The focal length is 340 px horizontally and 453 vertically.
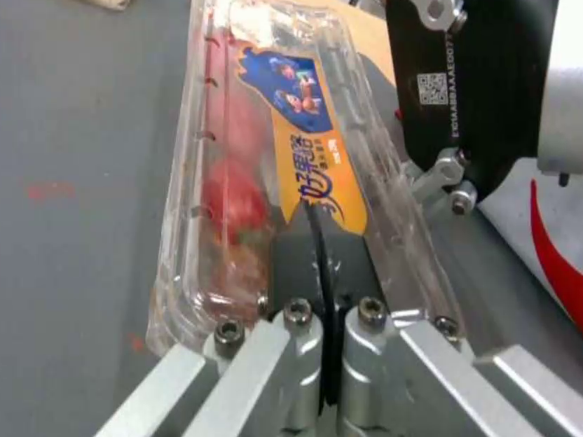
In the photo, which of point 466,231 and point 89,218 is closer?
point 89,218

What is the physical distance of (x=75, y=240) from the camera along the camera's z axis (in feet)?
0.39

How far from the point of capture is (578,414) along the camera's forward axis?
70 mm

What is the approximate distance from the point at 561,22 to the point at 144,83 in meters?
0.19

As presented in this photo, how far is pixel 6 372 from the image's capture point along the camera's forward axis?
0.09 metres

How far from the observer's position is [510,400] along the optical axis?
77 mm

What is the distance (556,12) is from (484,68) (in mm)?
20

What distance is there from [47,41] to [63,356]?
15.7cm

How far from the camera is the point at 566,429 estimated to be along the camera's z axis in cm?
6.8

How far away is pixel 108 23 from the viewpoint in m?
0.23

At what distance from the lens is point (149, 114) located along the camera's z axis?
0.601ft

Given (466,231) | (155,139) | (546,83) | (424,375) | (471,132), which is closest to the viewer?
(424,375)

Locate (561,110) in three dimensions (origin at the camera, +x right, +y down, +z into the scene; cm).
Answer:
(8.0, -2.4, 10.4)

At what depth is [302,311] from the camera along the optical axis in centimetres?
9.5

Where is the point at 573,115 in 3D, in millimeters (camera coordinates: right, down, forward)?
(83, -23, 103)

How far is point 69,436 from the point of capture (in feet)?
0.28

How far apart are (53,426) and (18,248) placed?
0.166 feet

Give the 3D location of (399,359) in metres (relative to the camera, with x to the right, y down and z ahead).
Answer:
(0.026, 0.026, 0.083)

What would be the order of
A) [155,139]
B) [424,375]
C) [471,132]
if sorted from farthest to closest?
[155,139]
[471,132]
[424,375]

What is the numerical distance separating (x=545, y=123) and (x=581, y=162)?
0.02 m

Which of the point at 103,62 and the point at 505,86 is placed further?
the point at 103,62

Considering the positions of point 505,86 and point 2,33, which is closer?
point 505,86
